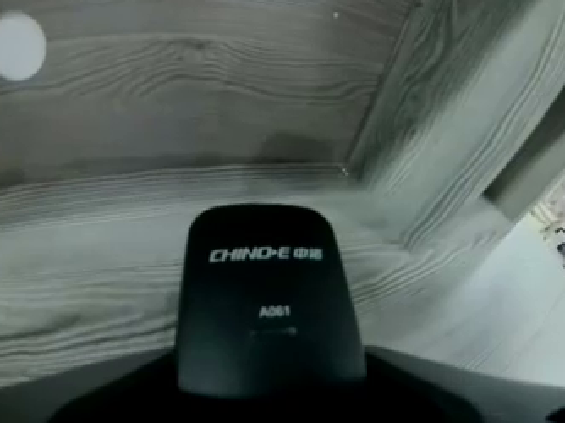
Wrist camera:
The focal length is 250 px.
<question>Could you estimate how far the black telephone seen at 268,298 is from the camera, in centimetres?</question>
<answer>8.6 centimetres</answer>
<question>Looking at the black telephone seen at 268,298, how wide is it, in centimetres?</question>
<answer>6.4 centimetres</answer>
